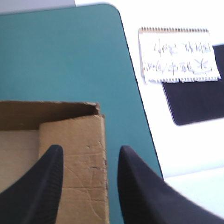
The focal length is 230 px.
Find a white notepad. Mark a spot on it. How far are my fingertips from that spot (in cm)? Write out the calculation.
Where the fingertips would meet: pixel (90, 161), depth ≈ 12.2 cm
White notepad: pixel (177, 56), depth ≈ 46.7 cm
Ahead = object depth - fingertip depth = 46.7 - 12.2 = 34.5 cm
Right of the fingertips ≈ 17.8 cm
Down from the fingertips ≈ -12.3 cm
Straight-line distance = √(ahead² + right² + down²) = √(34.5² + 17.8² + (-12.3)²) = 40.7 cm
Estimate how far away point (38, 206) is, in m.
0.068
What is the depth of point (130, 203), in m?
0.093
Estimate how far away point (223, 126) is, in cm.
42.2
